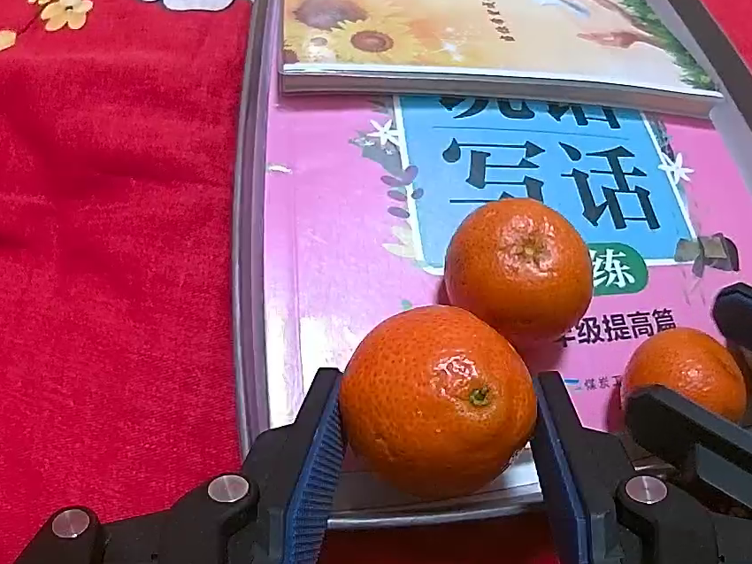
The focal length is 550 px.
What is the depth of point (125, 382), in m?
0.128
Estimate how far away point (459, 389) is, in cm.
9.6
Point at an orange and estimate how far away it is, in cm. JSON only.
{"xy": [437, 395], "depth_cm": 9.5}
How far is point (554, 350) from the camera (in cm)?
16.3
